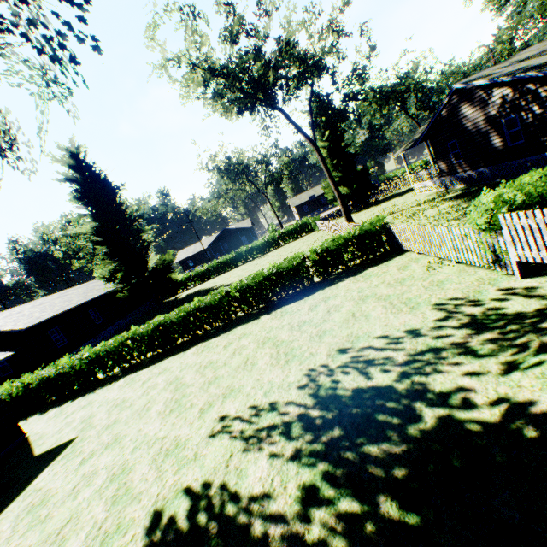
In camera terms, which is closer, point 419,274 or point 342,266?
point 419,274

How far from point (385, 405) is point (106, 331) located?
3008 centimetres

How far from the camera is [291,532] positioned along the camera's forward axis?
3848 mm

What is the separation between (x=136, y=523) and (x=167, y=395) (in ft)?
15.6

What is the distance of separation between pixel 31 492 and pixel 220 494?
6.92 metres

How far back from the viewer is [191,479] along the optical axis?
5605 mm

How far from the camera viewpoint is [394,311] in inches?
325

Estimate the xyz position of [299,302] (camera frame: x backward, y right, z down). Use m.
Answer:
(-12.80, 1.22, 1.38)

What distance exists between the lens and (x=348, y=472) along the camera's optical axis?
14.1 feet

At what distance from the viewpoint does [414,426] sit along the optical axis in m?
4.51

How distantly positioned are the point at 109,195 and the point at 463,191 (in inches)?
1343

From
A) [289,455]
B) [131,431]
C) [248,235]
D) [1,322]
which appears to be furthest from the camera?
[248,235]

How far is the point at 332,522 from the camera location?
3.75m

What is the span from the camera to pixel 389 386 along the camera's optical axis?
18.3 feet

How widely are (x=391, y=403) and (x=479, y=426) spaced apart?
1398mm

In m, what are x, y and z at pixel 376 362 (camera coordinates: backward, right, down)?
(-6.43, 2.42, 2.10)

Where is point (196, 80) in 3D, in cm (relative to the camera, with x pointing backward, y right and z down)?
(-2294, -649, -1616)

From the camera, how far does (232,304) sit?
14930 mm

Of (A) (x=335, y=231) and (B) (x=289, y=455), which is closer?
(B) (x=289, y=455)

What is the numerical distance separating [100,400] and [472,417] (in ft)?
46.1

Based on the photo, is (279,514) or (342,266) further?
(342,266)

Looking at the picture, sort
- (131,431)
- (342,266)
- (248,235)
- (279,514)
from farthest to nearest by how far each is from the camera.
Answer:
(248,235)
(342,266)
(131,431)
(279,514)

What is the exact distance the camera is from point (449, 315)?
22.6 feet
